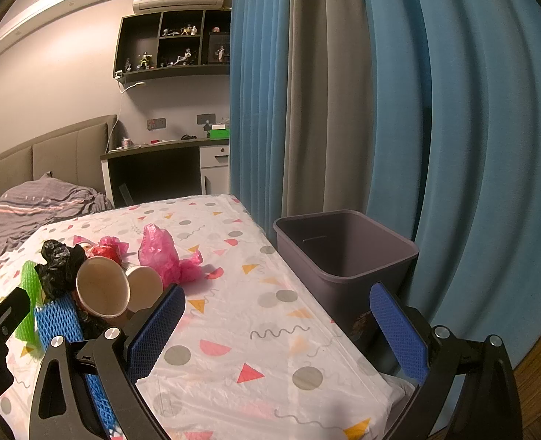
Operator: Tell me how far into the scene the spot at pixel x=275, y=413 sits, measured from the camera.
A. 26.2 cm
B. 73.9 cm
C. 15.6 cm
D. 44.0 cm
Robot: C.
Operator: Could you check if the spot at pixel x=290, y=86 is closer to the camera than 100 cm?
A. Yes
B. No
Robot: A.
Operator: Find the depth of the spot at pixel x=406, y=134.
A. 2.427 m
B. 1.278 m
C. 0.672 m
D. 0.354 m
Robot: D.
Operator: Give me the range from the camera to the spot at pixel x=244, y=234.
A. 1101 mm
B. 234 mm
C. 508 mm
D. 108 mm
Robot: C.
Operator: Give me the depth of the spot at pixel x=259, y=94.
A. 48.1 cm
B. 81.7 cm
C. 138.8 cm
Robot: B.
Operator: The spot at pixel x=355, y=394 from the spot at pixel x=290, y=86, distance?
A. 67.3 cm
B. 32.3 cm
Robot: A.
